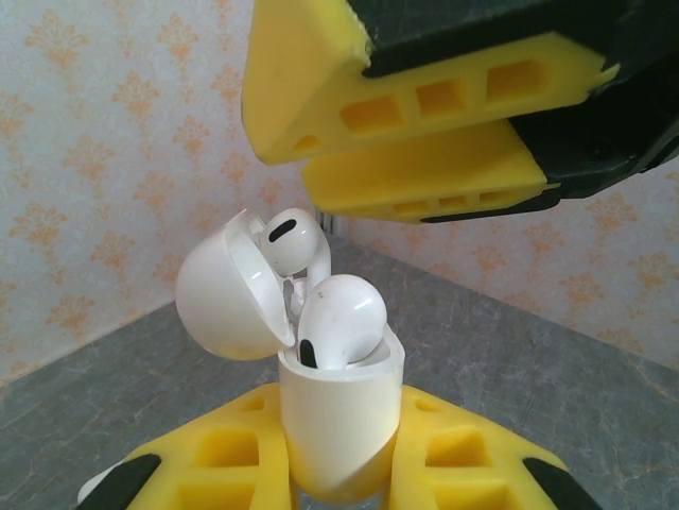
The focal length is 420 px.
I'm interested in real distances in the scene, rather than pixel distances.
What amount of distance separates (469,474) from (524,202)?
0.078 metres

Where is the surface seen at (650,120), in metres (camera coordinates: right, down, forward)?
(0.070, -0.030, 0.091)

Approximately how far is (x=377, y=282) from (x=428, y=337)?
0.479 feet

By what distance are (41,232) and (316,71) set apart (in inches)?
21.12

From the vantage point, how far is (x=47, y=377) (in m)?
0.485

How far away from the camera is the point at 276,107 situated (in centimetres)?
7.5

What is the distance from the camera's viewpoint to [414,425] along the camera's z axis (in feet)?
0.252

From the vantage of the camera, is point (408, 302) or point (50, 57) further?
point (408, 302)

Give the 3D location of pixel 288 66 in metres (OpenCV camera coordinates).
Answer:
(-0.008, -0.031, 0.069)

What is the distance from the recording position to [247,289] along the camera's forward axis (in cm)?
7.4

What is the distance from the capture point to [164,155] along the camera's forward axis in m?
0.567

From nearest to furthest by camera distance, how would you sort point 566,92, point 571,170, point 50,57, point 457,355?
1. point 566,92
2. point 571,170
3. point 50,57
4. point 457,355

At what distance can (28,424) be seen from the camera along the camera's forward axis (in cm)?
42.9

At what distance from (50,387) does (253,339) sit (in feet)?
1.708

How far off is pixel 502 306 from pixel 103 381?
54.8cm

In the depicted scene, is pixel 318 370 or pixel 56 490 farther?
pixel 56 490

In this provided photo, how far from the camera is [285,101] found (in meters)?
0.072

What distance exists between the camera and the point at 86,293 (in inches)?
21.36

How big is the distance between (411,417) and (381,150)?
70 mm

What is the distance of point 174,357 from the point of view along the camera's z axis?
20.40 inches

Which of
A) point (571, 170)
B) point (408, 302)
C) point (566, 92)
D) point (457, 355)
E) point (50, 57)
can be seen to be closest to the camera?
point (566, 92)

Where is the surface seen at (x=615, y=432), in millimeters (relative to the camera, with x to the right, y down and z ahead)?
(299, 188, 439)
